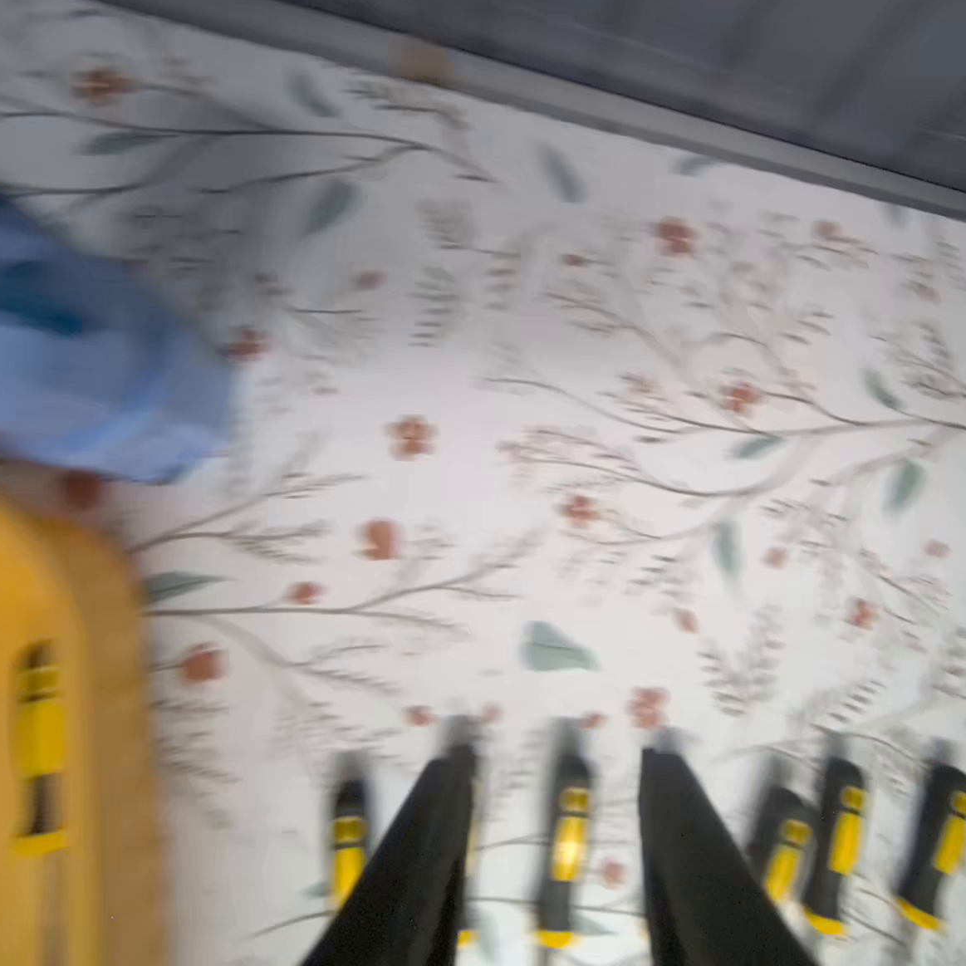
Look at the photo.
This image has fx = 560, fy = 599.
How far is it, along the gripper's heading, from the fingertips to the handle near (838, 829)? (in centimeters)
Answer: roughly 7.7 centimeters
What would it take, sideways and vertically, for the arm to point at the handle near (838, 829)? (in centimeters)
Answer: 11.8 centimeters right, 13.6 centimeters down
